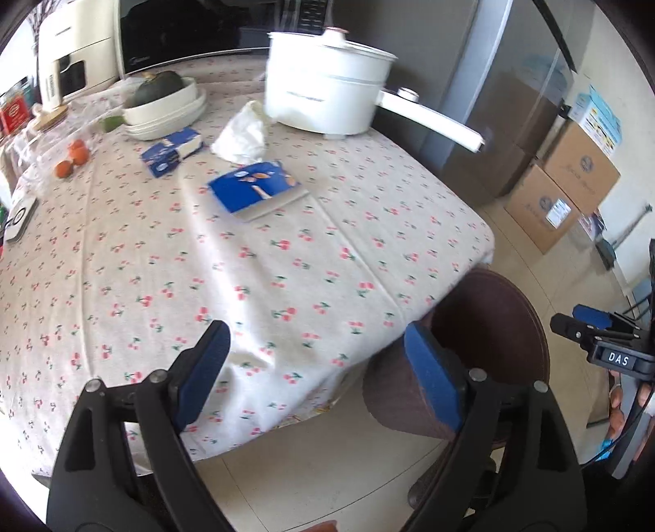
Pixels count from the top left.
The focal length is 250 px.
[INFO] dist point (364, 455) to point (439, 330) (cm): 30
[INFO] point (297, 267) depth (from camera) (cm): 23
[INFO] point (364, 455) depth (from camera) (cm): 38
[INFO] nearer to lens (point (316, 106) / point (176, 181)): point (176, 181)
[INFO] point (497, 257) observed depth (cm): 74
[INFO] point (148, 118) z distance from camera (cm): 30
[INFO] lens-to-point (439, 330) distance (cm): 44
